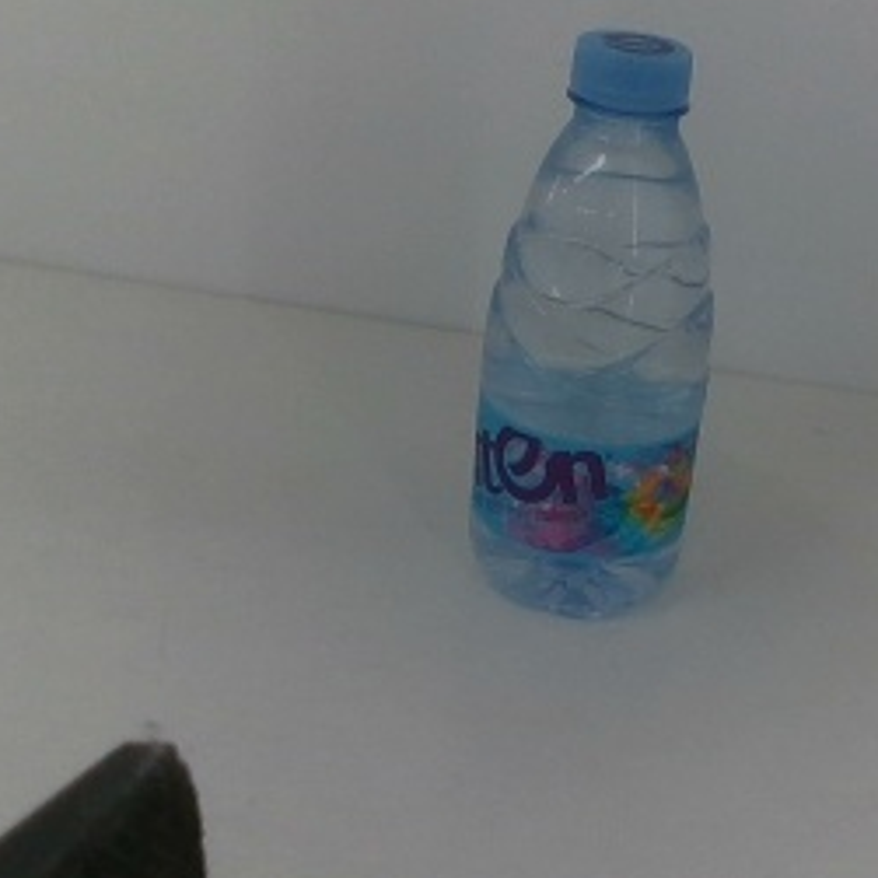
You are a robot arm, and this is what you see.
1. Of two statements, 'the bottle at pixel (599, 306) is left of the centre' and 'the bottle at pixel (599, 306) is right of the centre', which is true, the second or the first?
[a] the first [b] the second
b
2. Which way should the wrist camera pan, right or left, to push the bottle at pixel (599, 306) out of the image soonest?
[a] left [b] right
a
